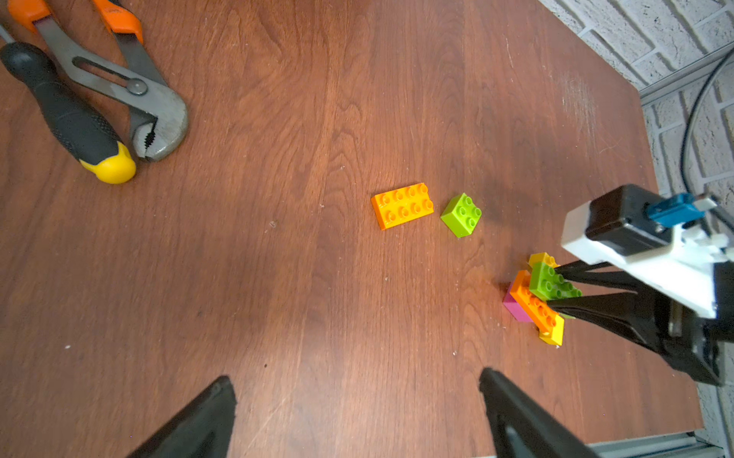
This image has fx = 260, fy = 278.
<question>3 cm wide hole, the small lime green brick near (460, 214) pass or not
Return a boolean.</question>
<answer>False</answer>
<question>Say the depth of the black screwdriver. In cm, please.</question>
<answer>15 cm</answer>
